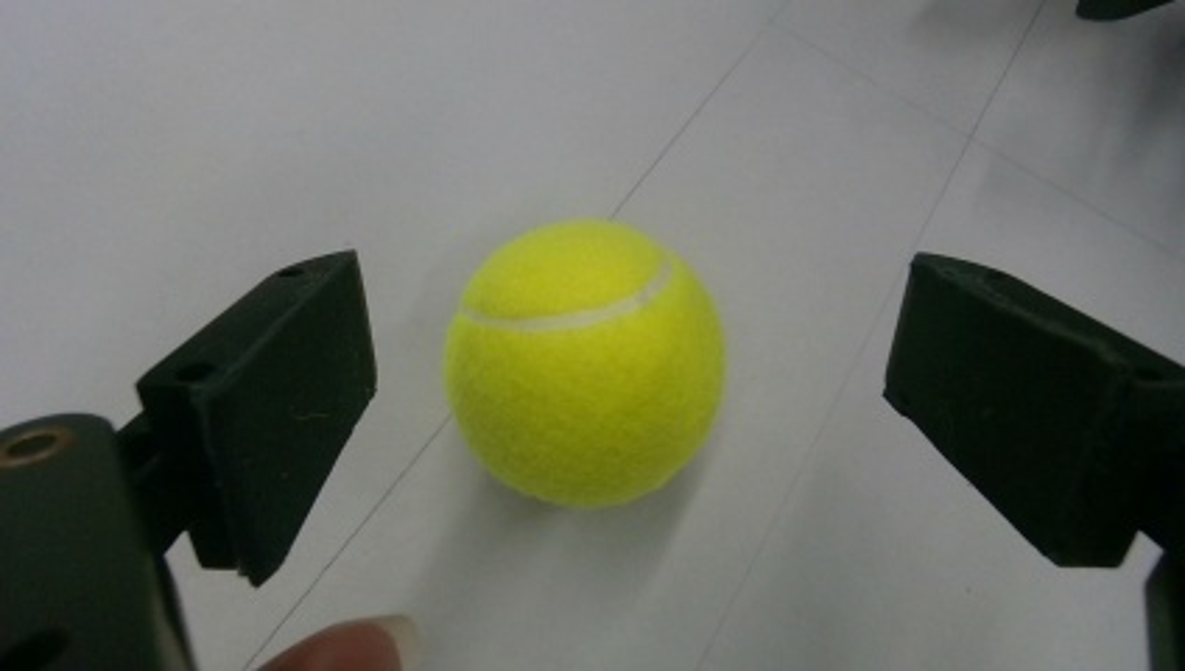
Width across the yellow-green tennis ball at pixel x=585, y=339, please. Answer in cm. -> 6.0 cm
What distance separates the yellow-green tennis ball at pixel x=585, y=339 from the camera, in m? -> 0.117 m
